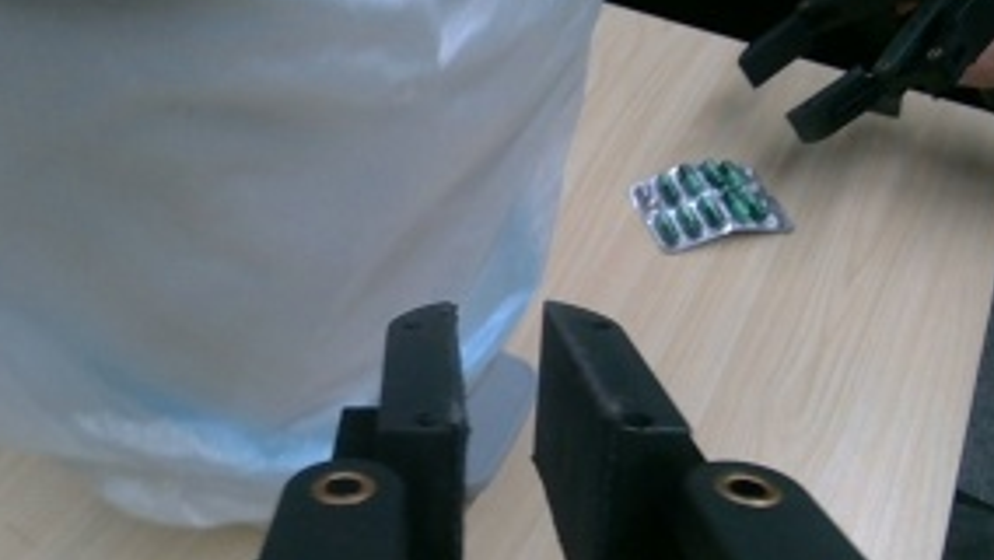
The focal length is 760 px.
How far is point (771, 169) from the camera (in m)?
0.463
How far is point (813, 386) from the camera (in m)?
0.361
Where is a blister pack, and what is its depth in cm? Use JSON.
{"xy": [708, 208], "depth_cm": 42.0}
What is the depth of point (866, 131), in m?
0.484
